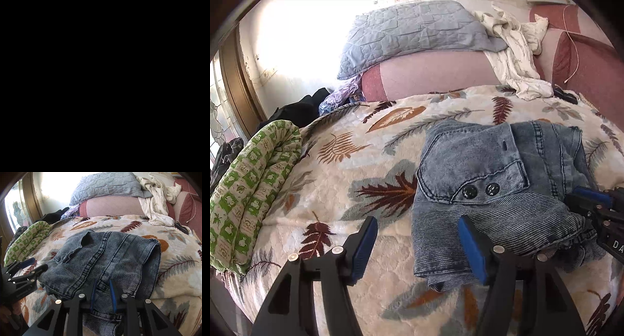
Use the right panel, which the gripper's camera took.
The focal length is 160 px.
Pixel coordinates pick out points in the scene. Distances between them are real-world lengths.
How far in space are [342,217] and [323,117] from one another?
1.433 ft

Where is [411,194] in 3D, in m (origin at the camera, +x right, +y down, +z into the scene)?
(-0.007, 0.022, 0.210)

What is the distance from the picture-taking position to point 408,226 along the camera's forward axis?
6.60 inches

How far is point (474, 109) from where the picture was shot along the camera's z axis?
357 mm

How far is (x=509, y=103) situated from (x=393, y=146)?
348 millimetres

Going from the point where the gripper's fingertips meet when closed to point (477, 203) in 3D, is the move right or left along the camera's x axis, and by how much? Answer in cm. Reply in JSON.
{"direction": "right", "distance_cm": 5.6}

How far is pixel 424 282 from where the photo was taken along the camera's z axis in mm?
123

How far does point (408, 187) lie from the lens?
0.727 ft

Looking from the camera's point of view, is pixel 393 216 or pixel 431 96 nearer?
pixel 393 216

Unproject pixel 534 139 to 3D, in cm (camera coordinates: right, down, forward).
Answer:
(14.7, -4.8, 15.3)

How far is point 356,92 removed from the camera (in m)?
0.548

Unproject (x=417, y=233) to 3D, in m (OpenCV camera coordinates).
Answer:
(0.001, 0.049, 0.133)

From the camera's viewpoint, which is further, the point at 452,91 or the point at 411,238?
the point at 452,91

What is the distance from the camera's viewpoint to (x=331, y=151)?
35.6cm

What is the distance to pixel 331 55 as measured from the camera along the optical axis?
58.6 cm

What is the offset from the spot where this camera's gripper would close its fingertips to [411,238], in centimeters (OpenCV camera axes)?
(-0.5, 2.8, 2.8)

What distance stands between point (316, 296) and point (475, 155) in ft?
0.799

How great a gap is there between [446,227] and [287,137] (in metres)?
0.507

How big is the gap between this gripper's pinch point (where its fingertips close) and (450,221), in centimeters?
2.9

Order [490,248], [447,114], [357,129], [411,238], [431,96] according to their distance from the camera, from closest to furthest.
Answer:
[490,248] < [411,238] < [447,114] < [357,129] < [431,96]

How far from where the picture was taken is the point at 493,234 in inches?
4.02

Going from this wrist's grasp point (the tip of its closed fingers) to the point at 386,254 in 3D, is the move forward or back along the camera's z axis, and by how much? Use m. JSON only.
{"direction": "forward", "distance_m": 0.021}

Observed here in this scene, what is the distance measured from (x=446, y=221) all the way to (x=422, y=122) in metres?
0.282

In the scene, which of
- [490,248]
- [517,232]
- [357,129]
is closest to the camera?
[490,248]

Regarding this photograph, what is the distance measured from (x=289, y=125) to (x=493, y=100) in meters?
0.615

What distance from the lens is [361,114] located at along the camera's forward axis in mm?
497

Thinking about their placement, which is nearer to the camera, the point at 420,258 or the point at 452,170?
the point at 420,258
